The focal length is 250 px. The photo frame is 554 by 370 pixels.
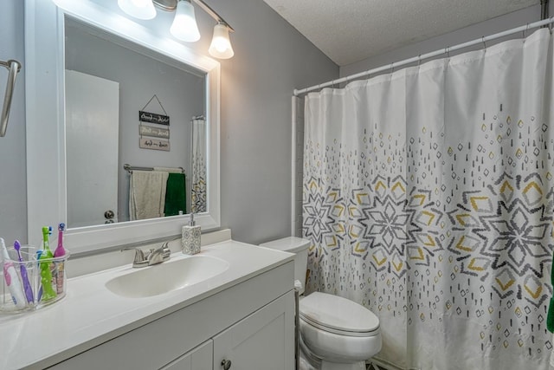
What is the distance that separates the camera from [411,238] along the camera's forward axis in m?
1.50

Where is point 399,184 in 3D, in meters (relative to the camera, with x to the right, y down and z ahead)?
(0.74, -0.01, 1.53)

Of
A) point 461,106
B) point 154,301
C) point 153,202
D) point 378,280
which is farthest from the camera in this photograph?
point 378,280

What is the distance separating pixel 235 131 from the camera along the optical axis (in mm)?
1504

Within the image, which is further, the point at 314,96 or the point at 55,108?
the point at 314,96

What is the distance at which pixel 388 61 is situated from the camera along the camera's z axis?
2334mm

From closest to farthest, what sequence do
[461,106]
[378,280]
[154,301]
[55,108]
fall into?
1. [154,301]
2. [55,108]
3. [461,106]
4. [378,280]

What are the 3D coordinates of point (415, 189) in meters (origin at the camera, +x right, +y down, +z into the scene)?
(0.82, 0.03, 1.49)

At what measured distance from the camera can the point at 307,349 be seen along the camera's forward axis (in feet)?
4.78

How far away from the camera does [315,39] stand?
210 centimetres

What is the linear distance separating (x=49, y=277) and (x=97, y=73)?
0.75 metres

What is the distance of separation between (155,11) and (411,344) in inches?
87.2

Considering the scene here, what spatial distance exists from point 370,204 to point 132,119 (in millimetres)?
1419

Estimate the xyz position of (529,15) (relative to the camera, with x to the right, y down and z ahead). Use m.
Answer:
(1.75, -1.18, 1.75)

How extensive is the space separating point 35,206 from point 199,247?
23.6 inches

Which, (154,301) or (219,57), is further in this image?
(219,57)

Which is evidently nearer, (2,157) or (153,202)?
(2,157)

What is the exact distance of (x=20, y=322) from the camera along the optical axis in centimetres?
60

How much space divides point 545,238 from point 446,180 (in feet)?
1.54

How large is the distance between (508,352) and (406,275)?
0.54 meters

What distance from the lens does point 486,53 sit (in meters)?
1.28

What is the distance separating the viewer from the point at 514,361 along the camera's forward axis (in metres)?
1.24

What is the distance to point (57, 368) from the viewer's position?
491 millimetres
